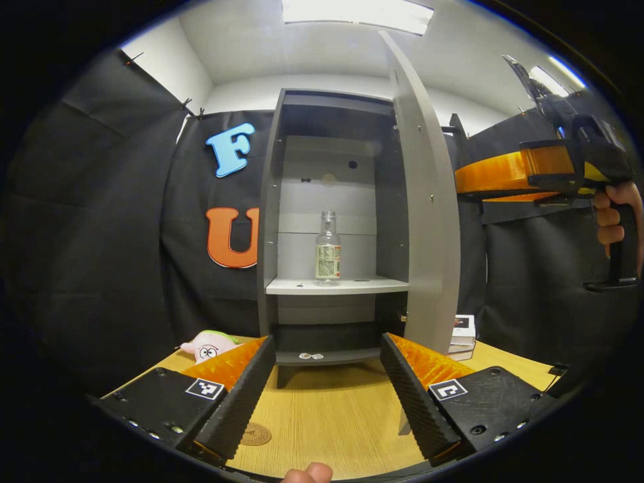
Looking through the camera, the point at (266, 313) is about 431mm away.
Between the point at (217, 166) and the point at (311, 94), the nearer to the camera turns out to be the point at (311, 94).
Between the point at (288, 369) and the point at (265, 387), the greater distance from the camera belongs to the point at (288, 369).
